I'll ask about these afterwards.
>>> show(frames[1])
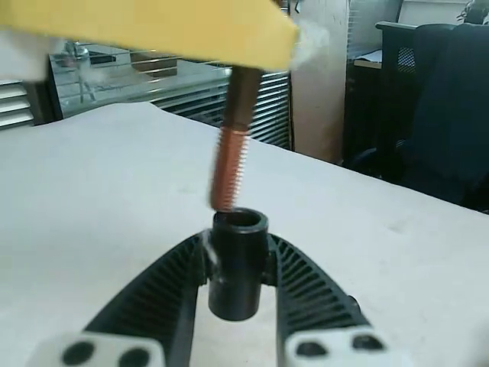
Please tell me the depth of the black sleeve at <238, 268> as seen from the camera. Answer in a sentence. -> That's 0.118 m.
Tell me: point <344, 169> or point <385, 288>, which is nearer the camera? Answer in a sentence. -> Point <385, 288> is nearer the lens.
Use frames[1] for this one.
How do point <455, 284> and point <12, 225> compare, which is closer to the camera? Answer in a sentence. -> It looks like point <455, 284> is nearer.
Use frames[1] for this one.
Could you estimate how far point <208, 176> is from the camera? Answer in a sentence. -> Its depth is about 0.469 m.
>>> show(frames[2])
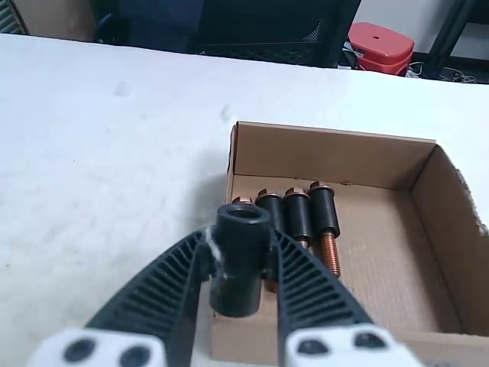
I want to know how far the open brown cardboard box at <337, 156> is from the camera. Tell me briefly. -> Looks like 0.259 m.
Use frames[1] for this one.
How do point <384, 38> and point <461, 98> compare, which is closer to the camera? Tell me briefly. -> Going with point <461, 98>.
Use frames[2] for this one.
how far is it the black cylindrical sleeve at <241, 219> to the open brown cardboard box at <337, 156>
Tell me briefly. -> roughly 0.157 m
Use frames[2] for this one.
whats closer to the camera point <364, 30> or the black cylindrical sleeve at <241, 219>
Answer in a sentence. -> The black cylindrical sleeve at <241, 219> sits closer.
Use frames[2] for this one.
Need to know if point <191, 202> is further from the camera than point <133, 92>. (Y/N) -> N.
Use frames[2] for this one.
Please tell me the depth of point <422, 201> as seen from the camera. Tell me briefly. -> Estimated at 0.260 m.
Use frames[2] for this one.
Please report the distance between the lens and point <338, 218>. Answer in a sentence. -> Point <338, 218> sits about 0.252 m away.
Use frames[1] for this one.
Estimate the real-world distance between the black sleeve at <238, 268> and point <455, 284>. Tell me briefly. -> 0.264 m
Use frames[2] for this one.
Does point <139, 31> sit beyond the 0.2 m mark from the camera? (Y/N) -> Y.
